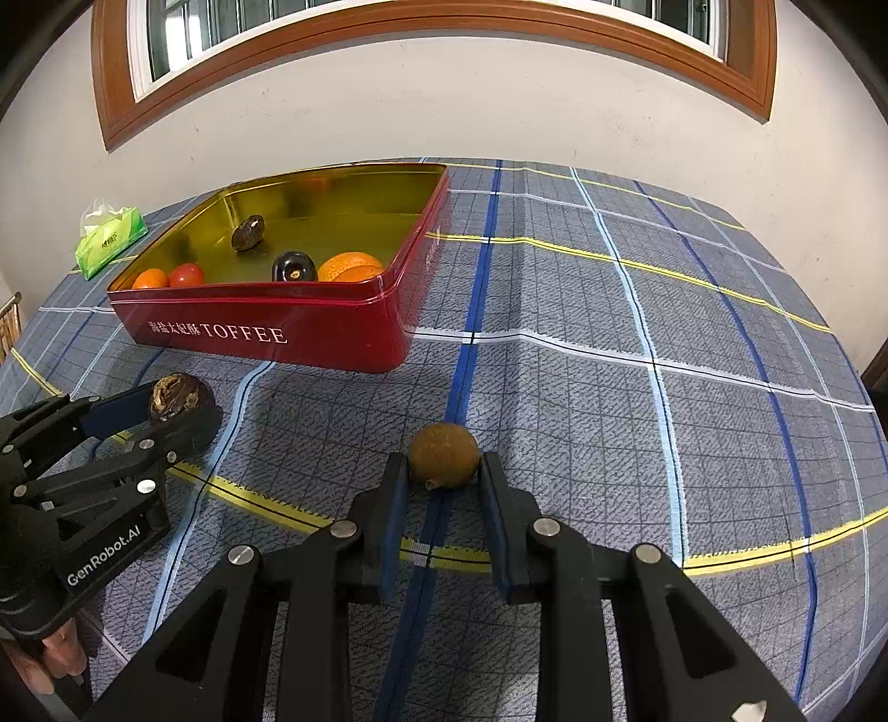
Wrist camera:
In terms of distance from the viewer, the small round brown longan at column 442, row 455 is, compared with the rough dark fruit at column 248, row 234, closer.
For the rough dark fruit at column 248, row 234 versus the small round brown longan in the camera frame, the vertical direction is up.
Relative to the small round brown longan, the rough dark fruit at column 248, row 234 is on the left in the image.
